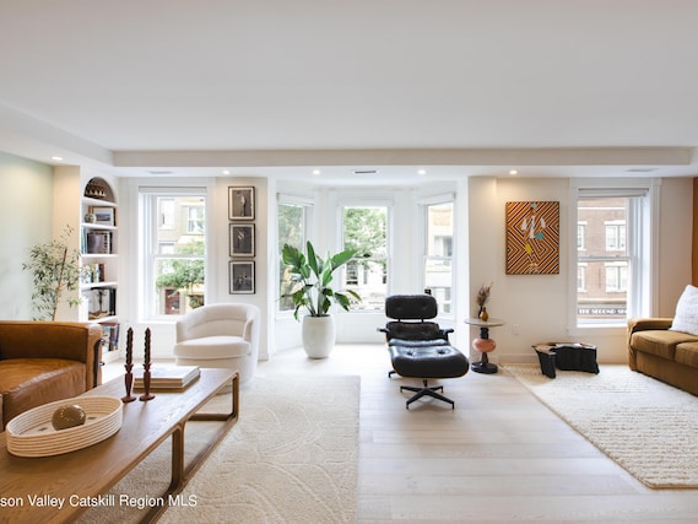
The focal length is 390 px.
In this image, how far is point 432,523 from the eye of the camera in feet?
6.33

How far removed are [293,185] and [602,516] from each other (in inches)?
187

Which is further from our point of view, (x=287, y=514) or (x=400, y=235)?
(x=400, y=235)

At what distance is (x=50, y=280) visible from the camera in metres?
4.18

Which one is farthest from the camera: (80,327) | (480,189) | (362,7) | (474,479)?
(480,189)

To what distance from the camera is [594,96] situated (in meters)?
2.74

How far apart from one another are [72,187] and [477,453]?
4.77 m

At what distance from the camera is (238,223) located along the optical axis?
4977 millimetres

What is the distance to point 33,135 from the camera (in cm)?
339

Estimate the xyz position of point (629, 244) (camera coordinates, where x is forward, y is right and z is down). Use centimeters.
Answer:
(493, 362, -22)

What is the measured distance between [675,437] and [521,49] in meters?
2.86

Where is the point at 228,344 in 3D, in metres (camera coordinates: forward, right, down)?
(3.76, -1.12, 0.77)

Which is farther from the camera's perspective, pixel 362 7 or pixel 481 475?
pixel 481 475

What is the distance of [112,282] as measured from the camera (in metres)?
5.02

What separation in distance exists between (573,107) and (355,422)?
2.96 m

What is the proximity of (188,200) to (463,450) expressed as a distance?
442 centimetres

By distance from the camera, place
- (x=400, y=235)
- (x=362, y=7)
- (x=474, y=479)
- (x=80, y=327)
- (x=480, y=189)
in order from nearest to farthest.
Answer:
(x=362, y=7) < (x=474, y=479) < (x=80, y=327) < (x=480, y=189) < (x=400, y=235)

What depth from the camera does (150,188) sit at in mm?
5117

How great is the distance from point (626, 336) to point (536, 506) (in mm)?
3623

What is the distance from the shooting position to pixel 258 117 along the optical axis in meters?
3.28

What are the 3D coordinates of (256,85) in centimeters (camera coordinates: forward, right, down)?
(267, -61, -118)

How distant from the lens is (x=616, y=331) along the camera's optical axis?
15.7 ft

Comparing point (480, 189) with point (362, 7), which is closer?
point (362, 7)
